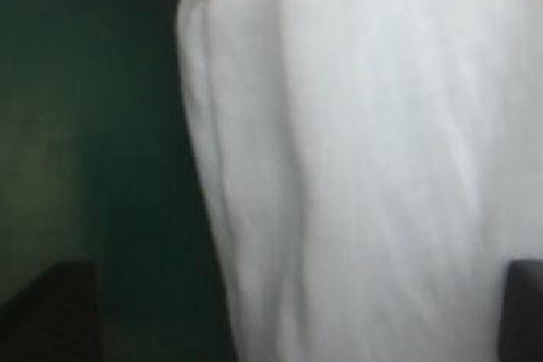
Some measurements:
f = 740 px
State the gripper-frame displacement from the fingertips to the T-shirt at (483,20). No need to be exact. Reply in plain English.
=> That's 27 mm right, 45 mm up and 12 mm forward.
